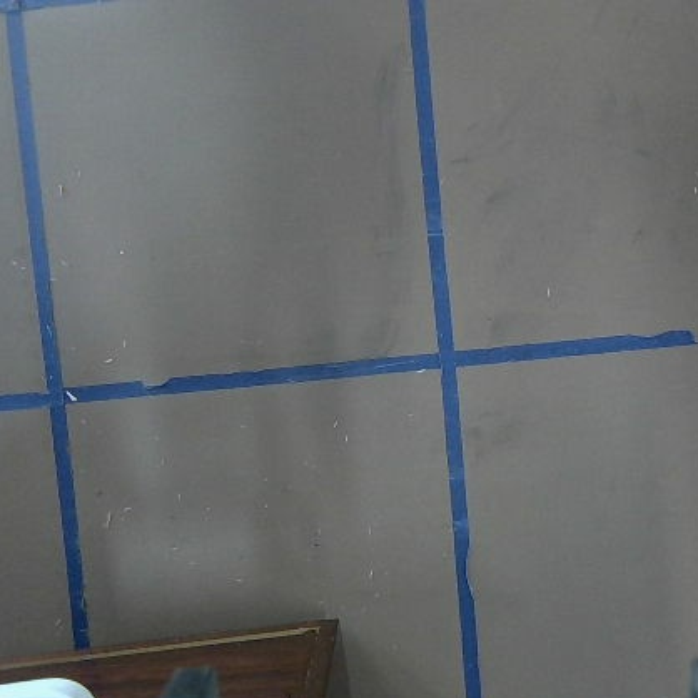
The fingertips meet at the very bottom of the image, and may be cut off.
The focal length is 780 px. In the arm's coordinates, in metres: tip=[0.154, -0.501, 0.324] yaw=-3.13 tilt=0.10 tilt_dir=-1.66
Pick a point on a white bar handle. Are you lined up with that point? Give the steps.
White bar handle: pixel (65, 697)
Where the gripper would land: (410, 490)
Gap right in the image ≈ -0.168 m
Gap up in the image ≈ -0.079 m
Image right, in the arm's axes = (cos(yaw), sin(yaw)) = (cos(-3.13), sin(-3.13)) = (-1.000, -0.012)
Image up, in the arm's axes = (-sin(yaw), cos(yaw)) = (0.012, -1.000)
Move = gap right × image right + gap up × image up = -0.168 × (-1.000, -0.012) + (-0.079) × (0.012, -1.000) = (0.167, 0.081) m
Goal = tip + move = (0.154, -0.501) + (0.167, 0.081) = (0.321, -0.420) m
Length of the move = √(0.167² + 0.081²) = 0.186 m
Lined up (within 0.02 m)? 0.186 ≥ 0.02, so no
